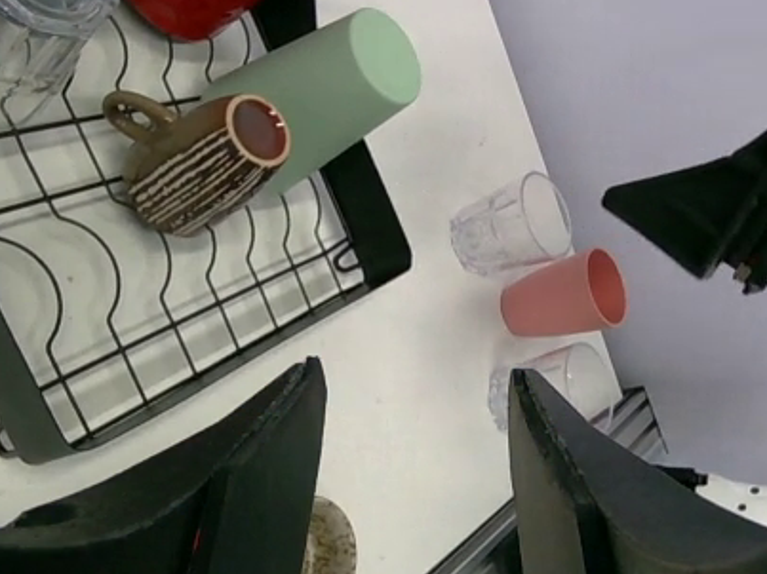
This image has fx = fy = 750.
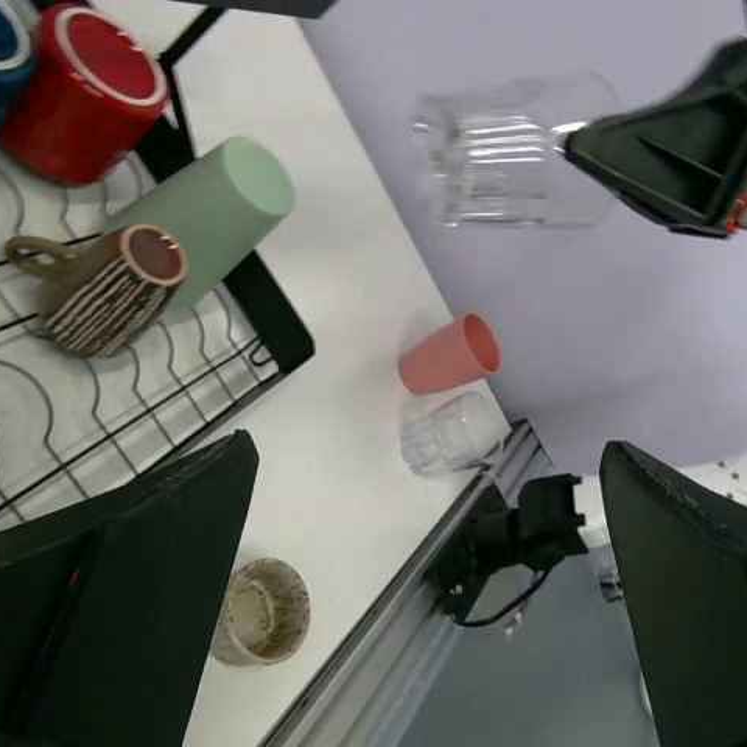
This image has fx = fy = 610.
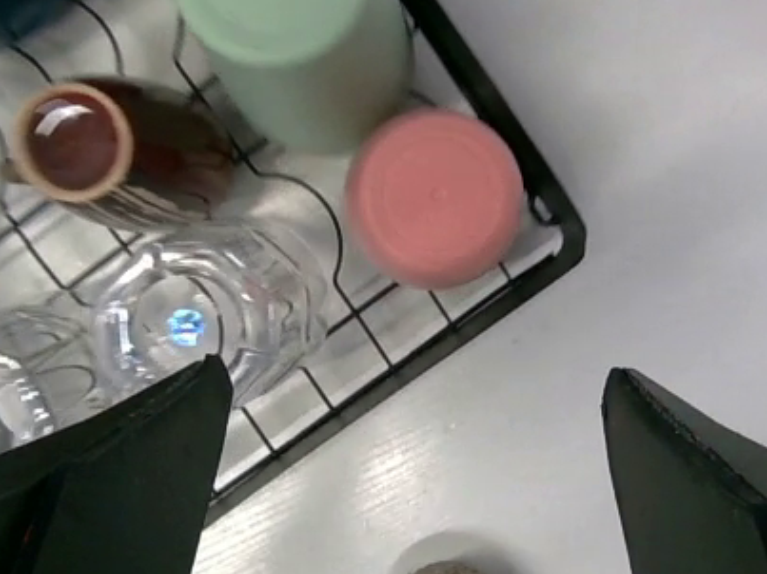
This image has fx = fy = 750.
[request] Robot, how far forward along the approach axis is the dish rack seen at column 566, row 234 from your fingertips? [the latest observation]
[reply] The along-axis distance from the fingertips to the dish rack seen at column 566, row 234 works out to 158 mm.
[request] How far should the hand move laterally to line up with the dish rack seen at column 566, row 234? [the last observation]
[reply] To be in line with the dish rack seen at column 566, row 234, the fingertips should slide 60 mm right.
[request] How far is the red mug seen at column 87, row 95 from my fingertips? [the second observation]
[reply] From the fingertips, the distance to the red mug seen at column 87, row 95 comes to 382 mm.
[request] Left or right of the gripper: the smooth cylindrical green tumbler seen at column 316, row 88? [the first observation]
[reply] Horizontally, the smooth cylindrical green tumbler seen at column 316, row 88 is offset from the gripper to the left.
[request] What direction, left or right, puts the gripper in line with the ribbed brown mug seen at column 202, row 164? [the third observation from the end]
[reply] The lateral correction needed for the ribbed brown mug seen at column 202, row 164 is to the left.
